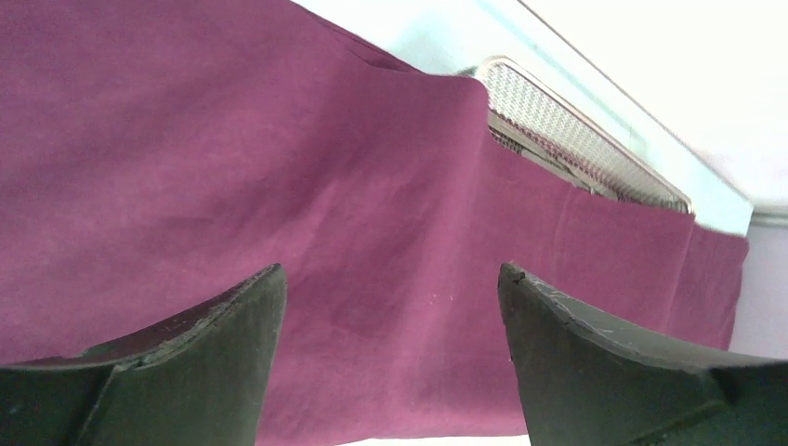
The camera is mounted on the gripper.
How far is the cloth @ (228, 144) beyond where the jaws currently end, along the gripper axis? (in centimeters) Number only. 11.5
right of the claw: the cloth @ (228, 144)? no
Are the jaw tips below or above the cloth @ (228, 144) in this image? below
